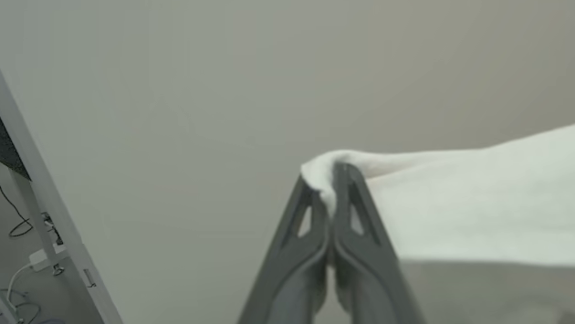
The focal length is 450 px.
Does pixel 477,97 fall at a range of less than 30 cm from the camera? -> no
Does pixel 475,76 fall at a range of less than 100 cm from the camera? -> yes
Does pixel 151,300 fall at a range of less than 120 cm from the camera? -> yes
Does pixel 203,236 fall at a range of less than 40 cm from the camera? -> no
Does pixel 196,264 fall at a range of less than 40 cm from the camera? -> no
Does pixel 33,26 fall at a range of less than 30 cm from the camera? -> no
Could you tell me how far apart pixel 33,26 and pixel 196,264 really are? -> Roughly 38.6 cm in a straight line.
Has pixel 97,193 got more than 34 cm of space between it and the camera? -> yes
